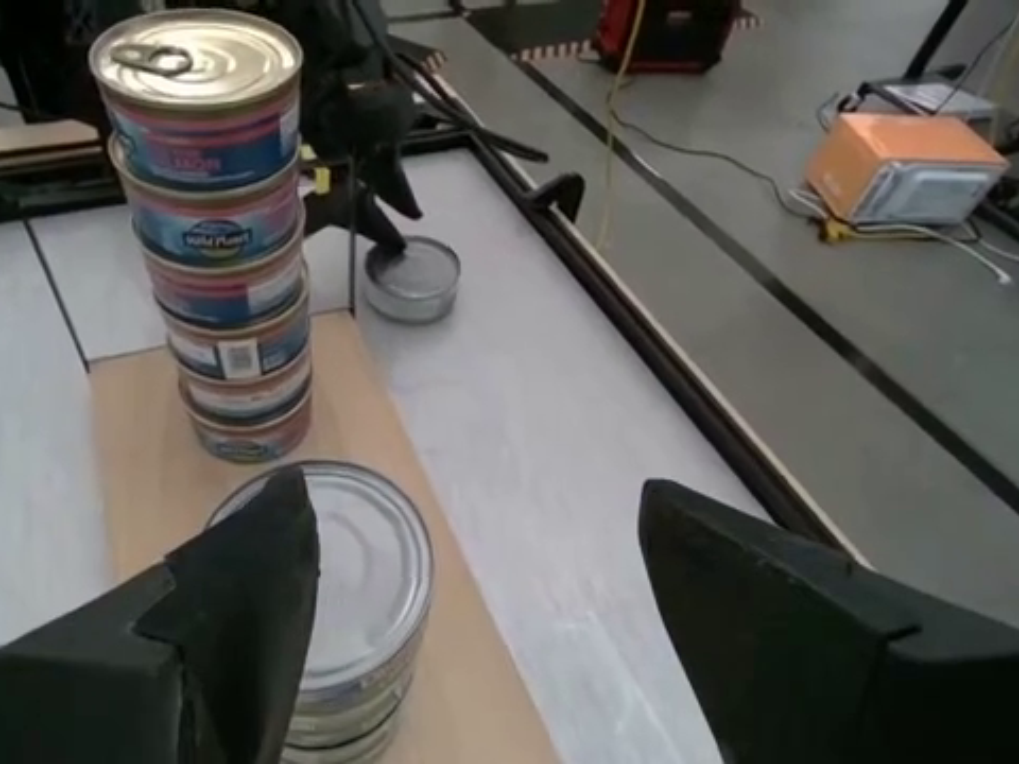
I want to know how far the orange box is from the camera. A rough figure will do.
Approx. 215 cm
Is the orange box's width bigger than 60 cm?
No
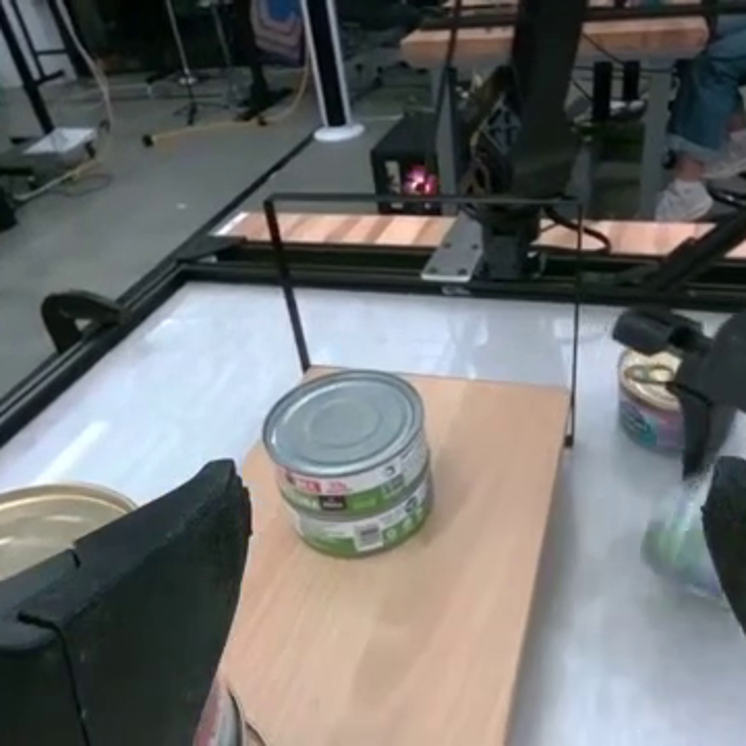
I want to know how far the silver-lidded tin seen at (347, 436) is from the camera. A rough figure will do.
Approx. 35 cm
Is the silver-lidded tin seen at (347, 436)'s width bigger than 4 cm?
Yes
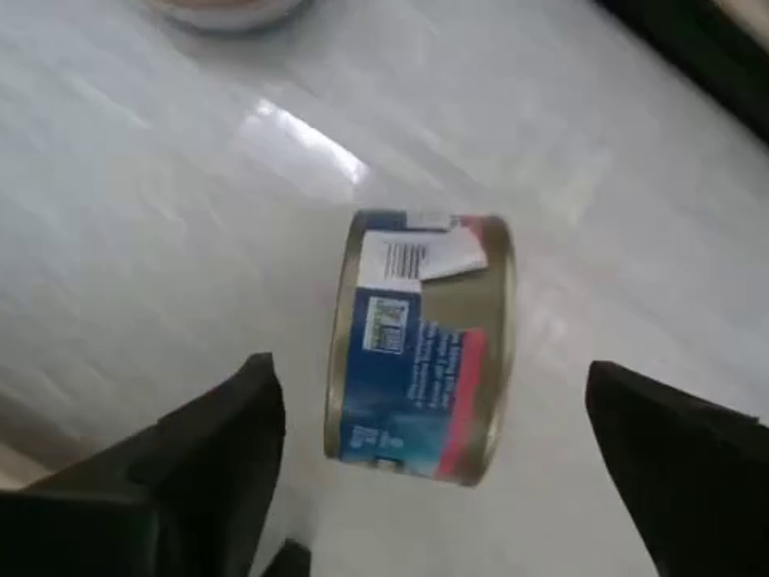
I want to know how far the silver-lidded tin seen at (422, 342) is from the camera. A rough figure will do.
Approx. 11 cm
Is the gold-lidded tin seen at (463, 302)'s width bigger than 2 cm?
Yes
